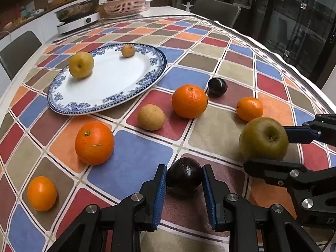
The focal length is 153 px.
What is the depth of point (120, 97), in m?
0.173
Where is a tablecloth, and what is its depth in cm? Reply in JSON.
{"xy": [136, 160], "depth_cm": 14.0}
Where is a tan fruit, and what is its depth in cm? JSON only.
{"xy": [151, 117], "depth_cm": 14.8}
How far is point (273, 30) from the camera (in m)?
1.011
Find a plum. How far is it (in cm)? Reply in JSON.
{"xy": [184, 178], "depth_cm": 10.5}
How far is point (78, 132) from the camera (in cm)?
11.7
